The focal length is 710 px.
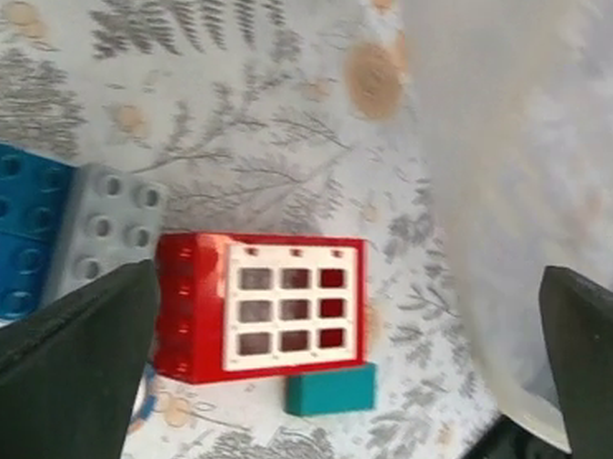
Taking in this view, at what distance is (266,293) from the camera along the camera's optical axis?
323mm

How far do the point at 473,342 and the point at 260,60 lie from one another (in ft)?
0.746

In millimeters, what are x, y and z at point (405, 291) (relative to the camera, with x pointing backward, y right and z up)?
(-421, 59, -36)

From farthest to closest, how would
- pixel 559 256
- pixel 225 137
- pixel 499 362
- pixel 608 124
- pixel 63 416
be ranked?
pixel 608 124 → pixel 559 256 → pixel 499 362 → pixel 225 137 → pixel 63 416

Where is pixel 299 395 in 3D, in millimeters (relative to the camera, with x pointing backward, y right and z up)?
(-360, -3, -82)

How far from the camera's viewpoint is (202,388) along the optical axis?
13.33 inches

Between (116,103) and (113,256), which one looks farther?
(116,103)

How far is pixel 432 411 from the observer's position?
1.417 ft

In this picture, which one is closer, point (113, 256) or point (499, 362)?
point (113, 256)

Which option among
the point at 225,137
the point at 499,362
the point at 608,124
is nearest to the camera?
the point at 225,137

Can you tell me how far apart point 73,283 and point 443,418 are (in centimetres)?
25.9

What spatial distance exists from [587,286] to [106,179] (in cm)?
19.4

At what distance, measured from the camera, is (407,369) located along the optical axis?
42.0 centimetres

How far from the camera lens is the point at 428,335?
43.1 cm

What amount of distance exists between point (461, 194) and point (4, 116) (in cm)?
27.7

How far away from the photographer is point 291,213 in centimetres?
37.2

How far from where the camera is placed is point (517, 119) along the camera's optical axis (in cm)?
49.3

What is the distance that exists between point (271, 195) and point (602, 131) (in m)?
0.333

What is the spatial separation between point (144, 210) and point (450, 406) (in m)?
0.251

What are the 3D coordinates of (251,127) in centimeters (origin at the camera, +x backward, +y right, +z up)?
(-35.9, -2.7, 5.1)

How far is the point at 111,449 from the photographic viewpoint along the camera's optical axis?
12.9 centimetres

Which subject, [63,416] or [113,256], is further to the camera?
[113,256]

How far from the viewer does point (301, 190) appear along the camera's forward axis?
0.376m
